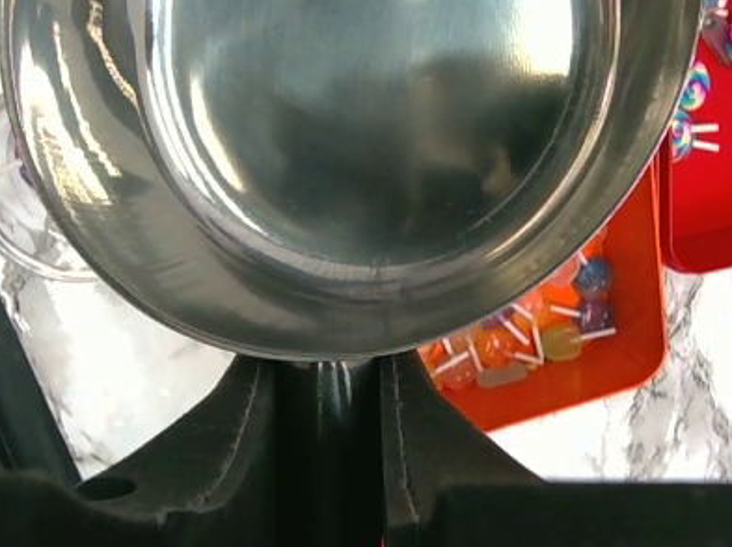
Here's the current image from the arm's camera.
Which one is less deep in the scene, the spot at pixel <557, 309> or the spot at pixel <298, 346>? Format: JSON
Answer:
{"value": "spot at pixel <298, 346>"}
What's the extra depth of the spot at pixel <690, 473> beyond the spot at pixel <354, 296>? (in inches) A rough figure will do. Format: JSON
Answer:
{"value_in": 14}
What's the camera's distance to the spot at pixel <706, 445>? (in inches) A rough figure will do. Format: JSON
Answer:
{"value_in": 18}
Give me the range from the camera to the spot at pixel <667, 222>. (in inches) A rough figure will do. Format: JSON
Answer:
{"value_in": 14}
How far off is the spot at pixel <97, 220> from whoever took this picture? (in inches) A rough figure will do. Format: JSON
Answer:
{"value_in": 5}
